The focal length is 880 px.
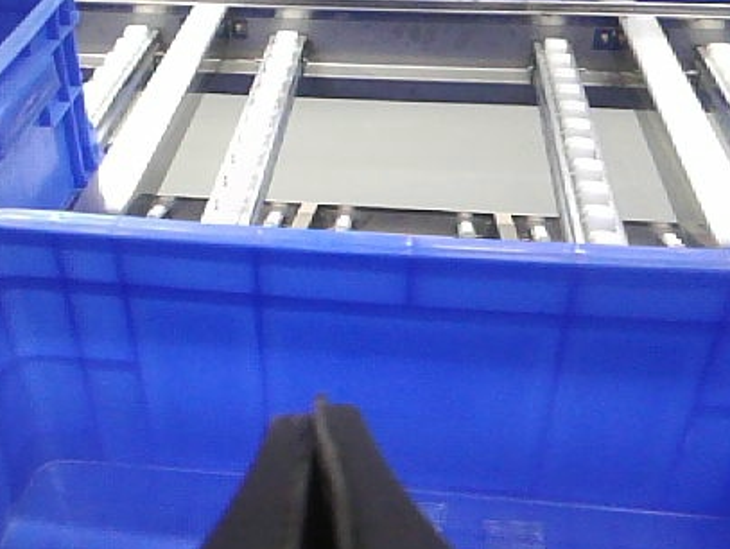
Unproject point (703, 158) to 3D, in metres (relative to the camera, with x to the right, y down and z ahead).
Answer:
(0.279, -0.096, 0.756)

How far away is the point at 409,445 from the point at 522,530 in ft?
0.236

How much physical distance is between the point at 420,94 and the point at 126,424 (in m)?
0.682

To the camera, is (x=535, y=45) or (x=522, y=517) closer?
(x=522, y=517)

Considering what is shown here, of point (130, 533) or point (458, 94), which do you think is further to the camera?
point (458, 94)

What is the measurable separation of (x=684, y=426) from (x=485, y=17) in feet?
2.263

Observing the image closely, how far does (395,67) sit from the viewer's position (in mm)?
1052

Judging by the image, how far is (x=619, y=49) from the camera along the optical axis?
1024 mm

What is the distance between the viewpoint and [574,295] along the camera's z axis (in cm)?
39.4

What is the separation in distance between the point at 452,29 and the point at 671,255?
69.8 centimetres

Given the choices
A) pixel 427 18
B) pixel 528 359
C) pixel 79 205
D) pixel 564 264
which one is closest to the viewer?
pixel 564 264

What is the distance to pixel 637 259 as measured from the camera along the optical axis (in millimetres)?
386

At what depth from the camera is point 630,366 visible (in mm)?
417

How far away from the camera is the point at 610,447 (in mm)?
450

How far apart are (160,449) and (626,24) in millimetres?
762

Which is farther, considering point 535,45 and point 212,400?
point 535,45

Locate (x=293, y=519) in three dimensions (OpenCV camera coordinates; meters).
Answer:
(-0.007, 0.024, 0.087)

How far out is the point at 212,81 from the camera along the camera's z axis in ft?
3.312

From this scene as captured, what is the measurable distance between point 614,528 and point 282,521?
0.420 m

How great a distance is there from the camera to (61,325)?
427 millimetres

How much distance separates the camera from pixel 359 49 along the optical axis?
1042 millimetres

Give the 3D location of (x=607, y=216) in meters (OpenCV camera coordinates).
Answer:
(0.190, -0.047, 0.715)

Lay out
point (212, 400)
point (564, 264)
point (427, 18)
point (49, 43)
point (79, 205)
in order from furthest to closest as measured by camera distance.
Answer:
point (427, 18) > point (79, 205) > point (49, 43) > point (212, 400) > point (564, 264)
